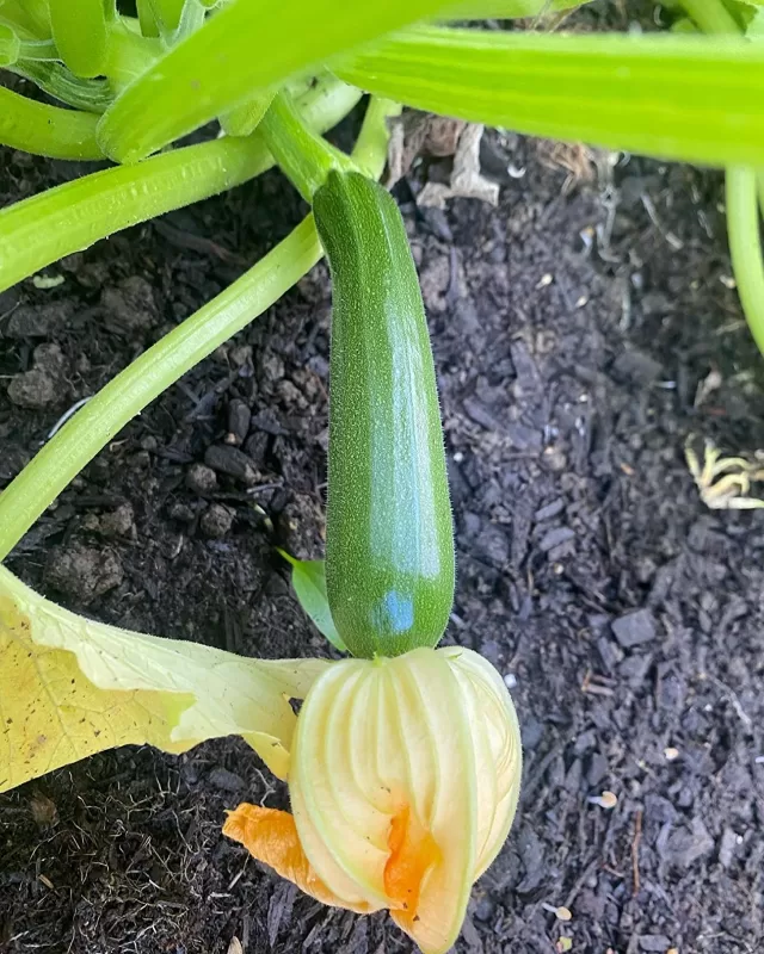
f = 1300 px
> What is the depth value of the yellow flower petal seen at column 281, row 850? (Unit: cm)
The depth is 38.7 centimeters.
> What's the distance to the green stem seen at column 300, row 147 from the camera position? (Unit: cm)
45.7 centimeters, roughly.
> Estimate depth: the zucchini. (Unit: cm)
That's 42.0 centimeters.
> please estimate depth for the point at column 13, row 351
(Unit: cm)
Close to 48.6 centimeters.
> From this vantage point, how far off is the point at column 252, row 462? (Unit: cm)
The depth is 51.5 centimeters.
